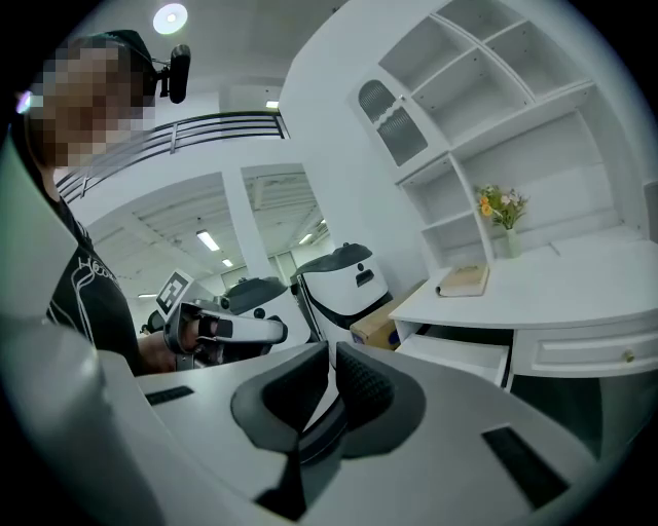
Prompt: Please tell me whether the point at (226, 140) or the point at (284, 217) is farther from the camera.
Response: the point at (284, 217)

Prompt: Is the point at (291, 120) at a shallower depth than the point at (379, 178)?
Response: no

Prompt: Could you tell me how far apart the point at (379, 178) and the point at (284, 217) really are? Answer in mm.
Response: approximately 3090 millimetres

